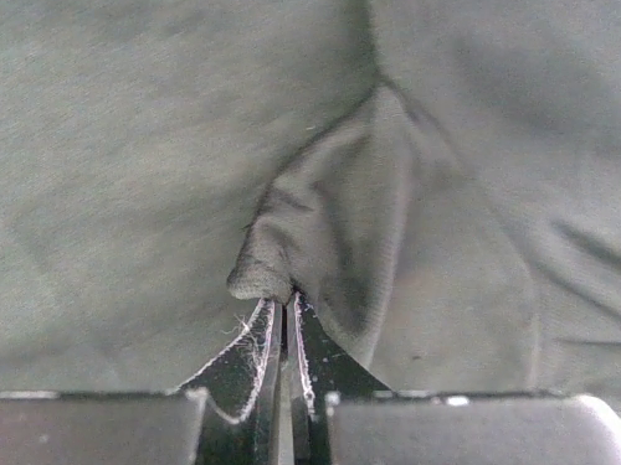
Where along the depth axis is the surface at (525, 171), counting from the camera? Roughly is fine.
=> 6 inches
Give the depth of the surface at (375, 15) relative to the camera. Roughly is fine.
=> 5 inches
Can you tell how far the surface at (215, 179) is from the camera? Roughly is fine.
=> 5 inches
Let me know the depth of the surface at (364, 241). Roughly is fine.
=> 6 inches
Nearer to camera: the surface at (40, 194), or the surface at (488, 237)?
=> The surface at (40, 194)
Let me know whether the surface at (371, 222) is farther from the camera than 2.4 inches. True or false?
=> True
